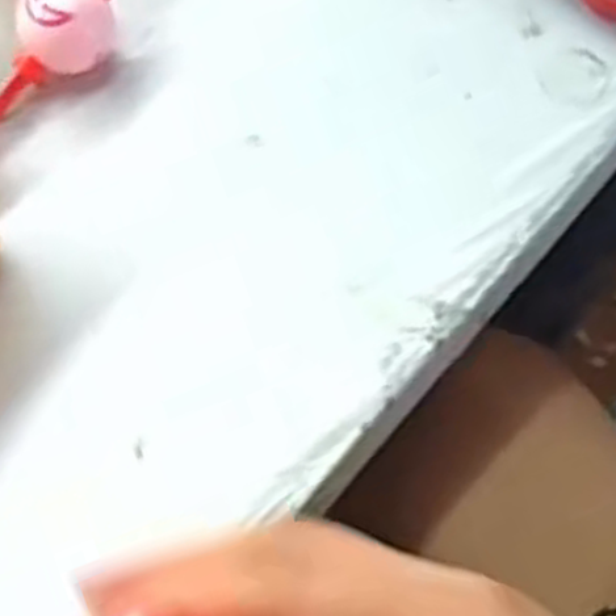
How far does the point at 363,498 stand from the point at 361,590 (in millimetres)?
233

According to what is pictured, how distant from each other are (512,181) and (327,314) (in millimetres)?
83

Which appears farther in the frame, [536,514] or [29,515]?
[536,514]

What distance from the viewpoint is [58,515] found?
0.328 m

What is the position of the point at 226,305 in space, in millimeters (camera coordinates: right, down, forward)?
(-28, -1, 352)

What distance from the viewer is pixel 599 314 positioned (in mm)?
1149

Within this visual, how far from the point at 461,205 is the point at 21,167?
158 mm

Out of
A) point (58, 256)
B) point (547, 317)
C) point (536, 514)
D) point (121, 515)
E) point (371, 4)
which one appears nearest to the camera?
point (121, 515)

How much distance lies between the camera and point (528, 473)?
480 mm

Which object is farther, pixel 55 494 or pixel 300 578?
pixel 55 494

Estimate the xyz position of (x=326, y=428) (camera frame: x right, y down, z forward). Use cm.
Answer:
(0.6, 3.9, 33.1)

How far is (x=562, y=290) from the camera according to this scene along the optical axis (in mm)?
915

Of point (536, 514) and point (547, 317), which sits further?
point (547, 317)

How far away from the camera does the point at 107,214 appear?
36.8 cm

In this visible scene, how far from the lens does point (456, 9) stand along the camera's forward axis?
399 millimetres

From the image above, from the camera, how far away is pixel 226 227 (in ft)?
1.195

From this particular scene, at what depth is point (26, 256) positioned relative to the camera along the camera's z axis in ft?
1.185

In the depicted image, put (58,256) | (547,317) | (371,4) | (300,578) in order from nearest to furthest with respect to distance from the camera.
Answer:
(300,578), (58,256), (371,4), (547,317)

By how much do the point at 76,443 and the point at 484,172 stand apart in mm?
168

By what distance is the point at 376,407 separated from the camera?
1.096ft

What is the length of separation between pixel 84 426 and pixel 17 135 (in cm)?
11.6

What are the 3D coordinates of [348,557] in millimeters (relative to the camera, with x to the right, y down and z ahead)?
(9, 58, 240)

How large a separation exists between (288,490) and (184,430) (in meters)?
0.041
